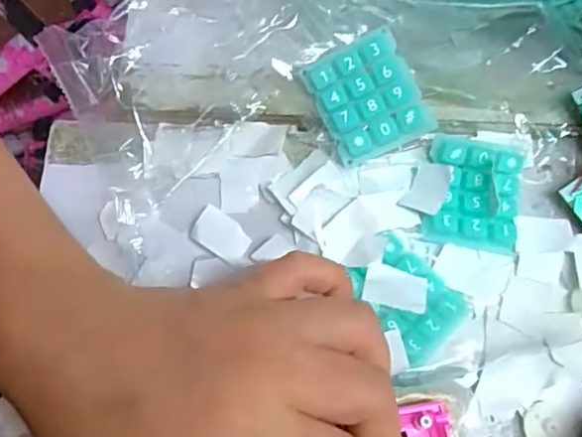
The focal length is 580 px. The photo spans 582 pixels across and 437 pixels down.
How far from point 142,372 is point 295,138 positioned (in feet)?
0.558

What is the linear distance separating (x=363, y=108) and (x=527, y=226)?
0.104 m

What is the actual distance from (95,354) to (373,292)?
0.135 m

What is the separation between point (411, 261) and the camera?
0.950ft

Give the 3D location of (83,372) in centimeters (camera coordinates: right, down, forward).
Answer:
(-6.8, 5.1, 18.9)

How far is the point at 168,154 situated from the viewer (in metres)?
0.312

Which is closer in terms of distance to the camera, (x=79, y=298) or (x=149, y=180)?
(x=79, y=298)

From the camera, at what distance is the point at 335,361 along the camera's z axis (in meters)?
0.205

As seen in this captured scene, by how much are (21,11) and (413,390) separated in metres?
0.917

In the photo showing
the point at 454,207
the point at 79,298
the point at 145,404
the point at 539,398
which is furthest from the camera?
the point at 454,207

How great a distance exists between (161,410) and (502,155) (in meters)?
0.215

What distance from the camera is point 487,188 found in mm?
301

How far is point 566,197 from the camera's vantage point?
0.300m

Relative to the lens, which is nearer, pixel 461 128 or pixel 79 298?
pixel 79 298

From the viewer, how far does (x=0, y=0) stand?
3.005ft

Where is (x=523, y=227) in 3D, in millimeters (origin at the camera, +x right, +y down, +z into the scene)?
(118, 5, 299)

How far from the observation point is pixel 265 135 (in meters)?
0.319

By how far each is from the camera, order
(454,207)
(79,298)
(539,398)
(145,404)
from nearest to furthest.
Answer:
(145,404)
(79,298)
(539,398)
(454,207)

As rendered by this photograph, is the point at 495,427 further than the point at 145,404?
Yes

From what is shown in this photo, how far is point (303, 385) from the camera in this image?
0.639ft

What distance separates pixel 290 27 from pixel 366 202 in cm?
9.8

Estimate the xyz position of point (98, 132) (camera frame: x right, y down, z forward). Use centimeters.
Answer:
(-10.7, -4.8, 32.1)

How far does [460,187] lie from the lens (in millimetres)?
304
